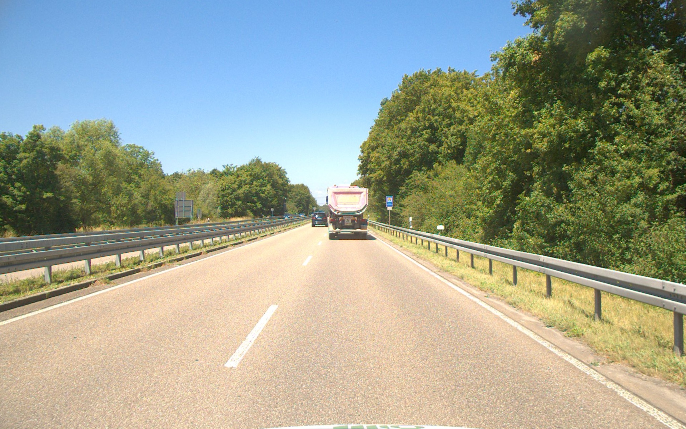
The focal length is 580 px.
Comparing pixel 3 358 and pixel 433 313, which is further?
pixel 433 313

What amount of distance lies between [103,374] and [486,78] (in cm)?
2047

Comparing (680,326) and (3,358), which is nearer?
(3,358)

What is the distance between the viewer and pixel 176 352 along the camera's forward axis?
642 cm

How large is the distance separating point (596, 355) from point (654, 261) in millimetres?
5916

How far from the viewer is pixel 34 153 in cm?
4065

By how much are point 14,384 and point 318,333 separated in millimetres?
3425

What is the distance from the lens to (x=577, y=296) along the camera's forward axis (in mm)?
10718

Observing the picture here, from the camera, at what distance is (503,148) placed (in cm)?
2265

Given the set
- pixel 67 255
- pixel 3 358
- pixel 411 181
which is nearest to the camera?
pixel 3 358

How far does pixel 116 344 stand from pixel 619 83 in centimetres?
1283

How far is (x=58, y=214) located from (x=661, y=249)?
158ft

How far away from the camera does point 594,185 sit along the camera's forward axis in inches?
527

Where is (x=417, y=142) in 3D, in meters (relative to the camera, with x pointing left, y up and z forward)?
(-6.02, 5.67, 50.14)

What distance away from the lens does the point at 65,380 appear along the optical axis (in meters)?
5.36

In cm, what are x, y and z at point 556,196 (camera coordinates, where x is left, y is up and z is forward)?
(-600, 40, 1666)

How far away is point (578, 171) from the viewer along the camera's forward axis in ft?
49.6

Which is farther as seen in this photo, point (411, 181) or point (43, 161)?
point (411, 181)

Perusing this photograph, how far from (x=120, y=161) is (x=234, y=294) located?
51.6 m

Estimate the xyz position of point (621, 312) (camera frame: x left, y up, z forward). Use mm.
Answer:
(-4181, -1488, 8840)

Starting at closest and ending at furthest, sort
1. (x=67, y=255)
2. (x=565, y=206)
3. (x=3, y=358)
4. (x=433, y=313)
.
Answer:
(x=3, y=358)
(x=433, y=313)
(x=67, y=255)
(x=565, y=206)

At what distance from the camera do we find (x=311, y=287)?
12.3 metres

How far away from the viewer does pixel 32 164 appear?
41836 mm
